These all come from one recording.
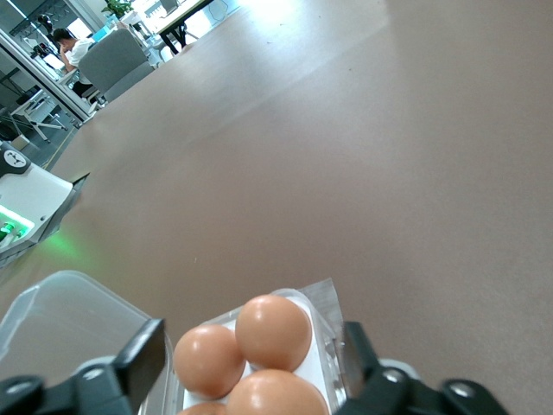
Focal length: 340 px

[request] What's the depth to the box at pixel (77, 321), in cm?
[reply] ~17.6 centimetres
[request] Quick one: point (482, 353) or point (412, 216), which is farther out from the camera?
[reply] point (412, 216)
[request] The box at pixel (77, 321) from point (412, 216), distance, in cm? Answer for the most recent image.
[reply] ~21.9 centimetres
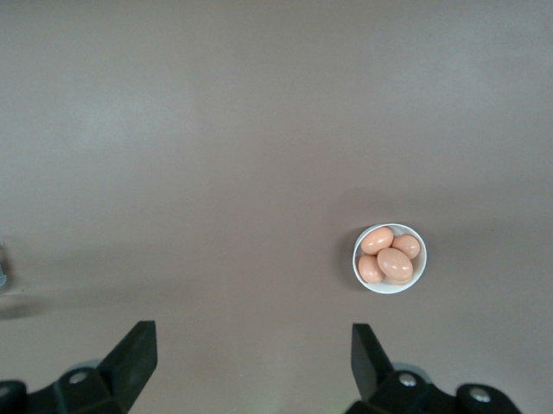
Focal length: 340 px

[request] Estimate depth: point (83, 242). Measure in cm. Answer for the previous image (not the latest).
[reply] ~52.0 centimetres
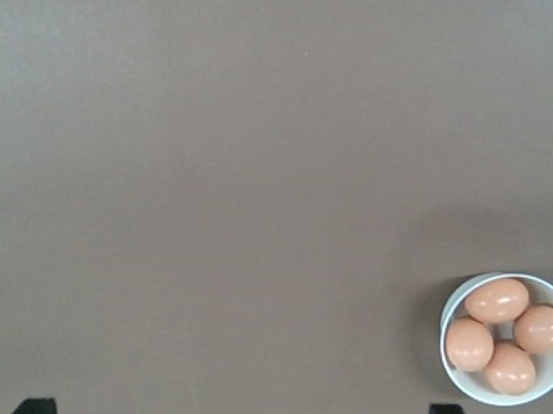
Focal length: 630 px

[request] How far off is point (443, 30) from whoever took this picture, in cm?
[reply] ~53.1 centimetres
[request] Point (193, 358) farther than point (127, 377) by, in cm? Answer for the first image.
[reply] ~6.7 centimetres
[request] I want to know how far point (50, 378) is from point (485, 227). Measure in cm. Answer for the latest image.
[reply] ~42.0 centimetres
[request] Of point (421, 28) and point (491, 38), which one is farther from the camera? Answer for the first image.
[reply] point (421, 28)
